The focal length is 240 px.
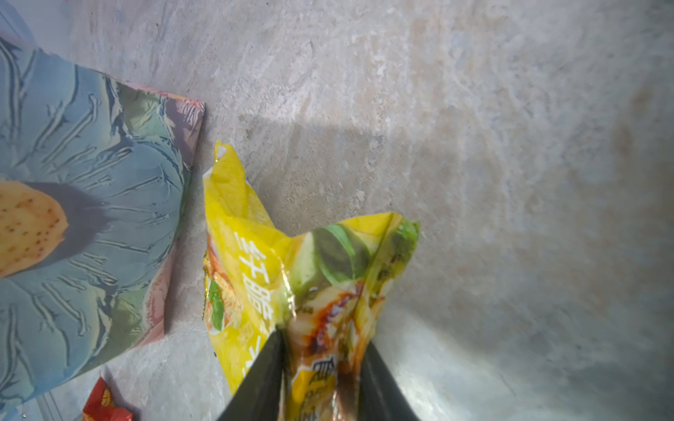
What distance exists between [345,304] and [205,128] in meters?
0.177

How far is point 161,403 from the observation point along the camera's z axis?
0.731ft

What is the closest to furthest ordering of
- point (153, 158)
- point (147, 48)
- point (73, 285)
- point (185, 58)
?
point (73, 285) < point (153, 158) < point (185, 58) < point (147, 48)

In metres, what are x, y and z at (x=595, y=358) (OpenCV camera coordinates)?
(0.097, 0.048, 0.083)

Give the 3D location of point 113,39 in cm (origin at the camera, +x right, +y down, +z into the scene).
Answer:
(-23.2, -18.2, 26.7)

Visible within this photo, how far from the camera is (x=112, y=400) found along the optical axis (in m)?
0.273

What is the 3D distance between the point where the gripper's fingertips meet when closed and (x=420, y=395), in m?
0.060

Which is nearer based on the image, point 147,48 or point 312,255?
point 312,255

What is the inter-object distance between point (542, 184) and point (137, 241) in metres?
0.205

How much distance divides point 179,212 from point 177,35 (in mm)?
147

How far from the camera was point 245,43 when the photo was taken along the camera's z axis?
6.48 inches

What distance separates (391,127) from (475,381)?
0.367ft

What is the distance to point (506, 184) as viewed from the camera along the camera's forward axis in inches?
3.72

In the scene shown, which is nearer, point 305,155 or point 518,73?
point 518,73

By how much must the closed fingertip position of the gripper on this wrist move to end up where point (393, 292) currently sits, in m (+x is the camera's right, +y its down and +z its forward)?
(0.038, -0.012, 0.022)

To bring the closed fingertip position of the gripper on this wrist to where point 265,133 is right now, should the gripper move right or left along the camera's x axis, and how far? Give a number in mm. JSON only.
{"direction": "left", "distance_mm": 35}

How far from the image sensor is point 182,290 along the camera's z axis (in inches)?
8.02

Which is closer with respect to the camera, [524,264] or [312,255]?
[312,255]

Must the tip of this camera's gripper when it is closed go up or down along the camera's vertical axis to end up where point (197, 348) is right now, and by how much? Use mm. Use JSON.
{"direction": "down", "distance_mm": 55}

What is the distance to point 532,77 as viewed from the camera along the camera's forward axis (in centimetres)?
9.0

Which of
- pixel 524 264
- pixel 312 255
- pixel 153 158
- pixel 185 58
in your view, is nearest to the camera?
pixel 312 255

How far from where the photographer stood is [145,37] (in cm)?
23.2

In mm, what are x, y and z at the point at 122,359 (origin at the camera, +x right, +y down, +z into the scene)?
(-219, 155, 262)

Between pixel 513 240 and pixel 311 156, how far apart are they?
10.2 centimetres

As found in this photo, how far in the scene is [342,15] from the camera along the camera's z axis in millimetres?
129

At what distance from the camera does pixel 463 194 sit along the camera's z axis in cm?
10.2

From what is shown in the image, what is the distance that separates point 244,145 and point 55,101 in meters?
0.089
